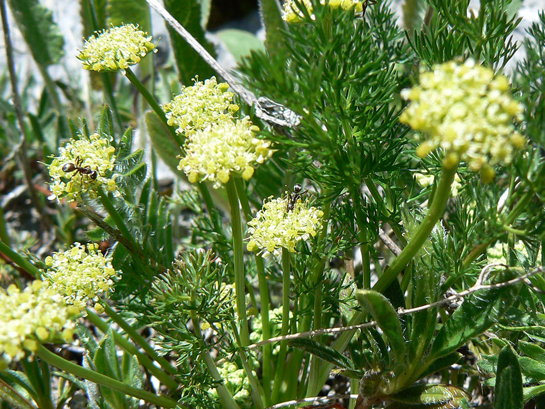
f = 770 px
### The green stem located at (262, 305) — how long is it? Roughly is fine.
4 cm.

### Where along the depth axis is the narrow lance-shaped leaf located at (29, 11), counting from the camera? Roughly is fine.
23 cm.

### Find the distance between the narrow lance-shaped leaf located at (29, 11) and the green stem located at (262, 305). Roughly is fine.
14 cm.

